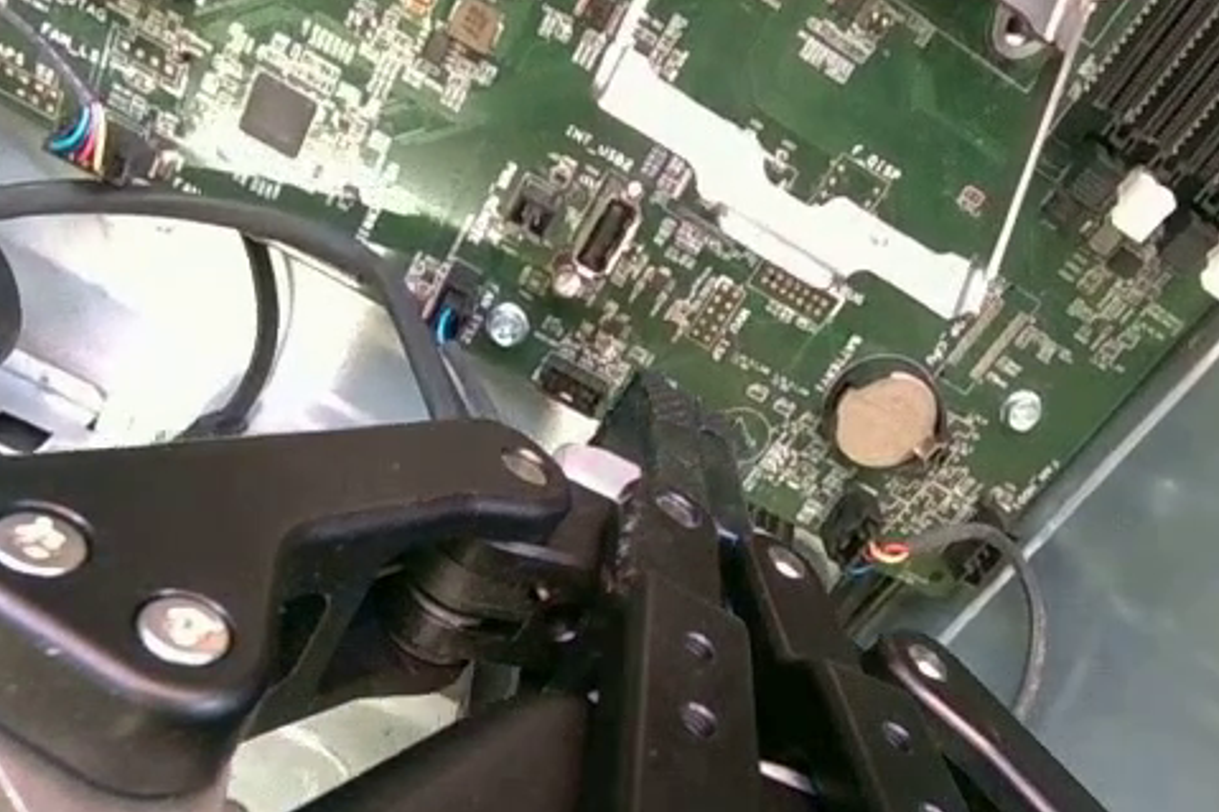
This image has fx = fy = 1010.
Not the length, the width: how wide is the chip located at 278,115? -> approximately 1.1 cm
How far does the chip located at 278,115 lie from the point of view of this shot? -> approximately 17.2 cm
